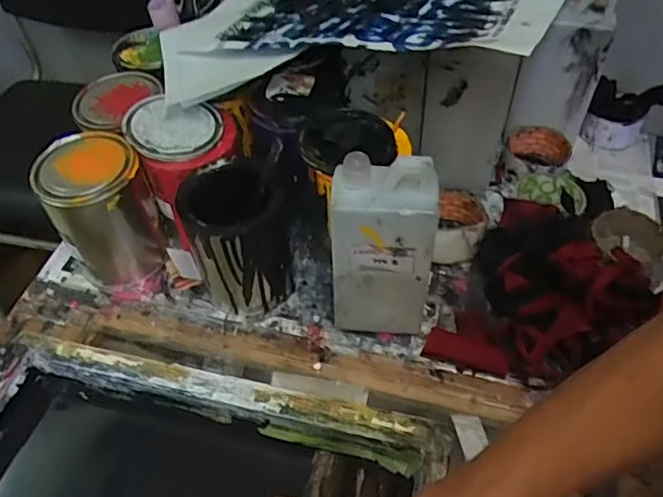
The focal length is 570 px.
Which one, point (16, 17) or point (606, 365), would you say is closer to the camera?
point (606, 365)

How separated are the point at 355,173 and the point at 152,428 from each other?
31.6 centimetres

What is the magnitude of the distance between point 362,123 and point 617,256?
0.32 metres

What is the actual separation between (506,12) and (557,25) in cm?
12.4

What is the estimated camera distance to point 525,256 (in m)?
0.62

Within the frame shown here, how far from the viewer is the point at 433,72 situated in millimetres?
617

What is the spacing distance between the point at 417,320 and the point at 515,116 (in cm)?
35.8

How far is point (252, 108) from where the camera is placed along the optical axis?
2.130 feet

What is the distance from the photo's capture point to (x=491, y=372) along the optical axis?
0.58m

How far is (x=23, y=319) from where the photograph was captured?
649mm

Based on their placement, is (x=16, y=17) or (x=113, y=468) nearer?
(x=113, y=468)

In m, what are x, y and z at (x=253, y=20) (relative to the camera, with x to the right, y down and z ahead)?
(-0.093, -0.272, 0.680)

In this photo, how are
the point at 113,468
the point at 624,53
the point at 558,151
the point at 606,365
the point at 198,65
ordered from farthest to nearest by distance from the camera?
the point at 624,53 > the point at 558,151 > the point at 198,65 > the point at 113,468 > the point at 606,365

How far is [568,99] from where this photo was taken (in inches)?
29.49

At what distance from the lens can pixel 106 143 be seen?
0.61 m

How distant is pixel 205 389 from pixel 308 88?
344mm

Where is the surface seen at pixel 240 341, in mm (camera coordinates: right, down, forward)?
(-99, 101, 622)

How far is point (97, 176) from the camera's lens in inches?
23.01

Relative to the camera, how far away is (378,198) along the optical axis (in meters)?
0.48

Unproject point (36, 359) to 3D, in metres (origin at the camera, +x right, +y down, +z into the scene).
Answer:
(-0.298, 0.112, 0.577)

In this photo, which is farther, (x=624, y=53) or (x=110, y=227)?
(x=624, y=53)

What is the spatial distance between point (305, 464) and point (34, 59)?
95.8 cm

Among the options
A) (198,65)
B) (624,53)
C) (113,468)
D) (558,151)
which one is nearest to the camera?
(113,468)
